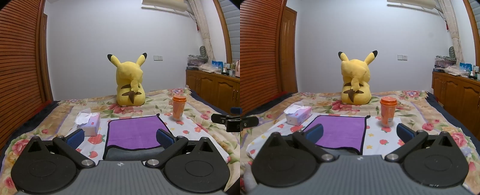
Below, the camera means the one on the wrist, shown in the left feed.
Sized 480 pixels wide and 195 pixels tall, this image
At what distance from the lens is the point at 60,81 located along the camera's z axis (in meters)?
1.761

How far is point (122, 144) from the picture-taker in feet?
1.419

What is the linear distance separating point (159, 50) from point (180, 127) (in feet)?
5.354

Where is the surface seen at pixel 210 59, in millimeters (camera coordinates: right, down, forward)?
(1534, -750, 1332)

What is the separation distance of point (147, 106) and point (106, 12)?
174.5 cm

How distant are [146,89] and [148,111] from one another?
1.229 meters

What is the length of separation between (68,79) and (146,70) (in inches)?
53.44

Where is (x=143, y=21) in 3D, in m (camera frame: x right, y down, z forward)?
(0.397, -1.426, 1.522)

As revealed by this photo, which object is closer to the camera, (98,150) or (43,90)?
(98,150)

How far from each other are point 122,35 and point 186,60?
1.270 metres

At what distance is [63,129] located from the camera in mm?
578

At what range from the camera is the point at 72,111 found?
821 millimetres

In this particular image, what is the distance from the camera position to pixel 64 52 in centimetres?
159.4

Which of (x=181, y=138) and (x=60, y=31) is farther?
(x=60, y=31)

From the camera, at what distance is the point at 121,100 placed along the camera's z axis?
869mm

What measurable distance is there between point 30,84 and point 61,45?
1274 millimetres

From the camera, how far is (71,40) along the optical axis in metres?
1.538

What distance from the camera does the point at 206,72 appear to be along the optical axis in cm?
128.3

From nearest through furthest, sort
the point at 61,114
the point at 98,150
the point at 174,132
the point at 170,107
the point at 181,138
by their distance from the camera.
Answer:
the point at 181,138
the point at 98,150
the point at 174,132
the point at 61,114
the point at 170,107

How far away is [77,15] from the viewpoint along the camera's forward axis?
1.385 m

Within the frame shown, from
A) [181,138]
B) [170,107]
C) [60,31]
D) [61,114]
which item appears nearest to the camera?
[181,138]

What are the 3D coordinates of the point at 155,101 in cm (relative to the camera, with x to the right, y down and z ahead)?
(30.3, -1.7, 93.7)

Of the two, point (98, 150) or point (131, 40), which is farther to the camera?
point (131, 40)
